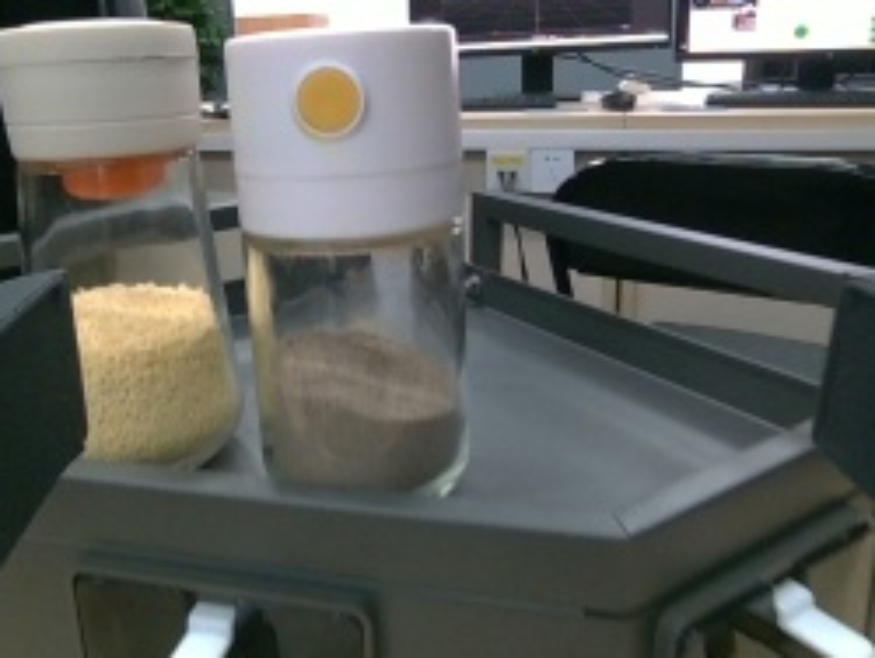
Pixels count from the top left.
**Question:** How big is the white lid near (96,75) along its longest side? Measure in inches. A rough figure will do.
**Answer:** 2 inches.

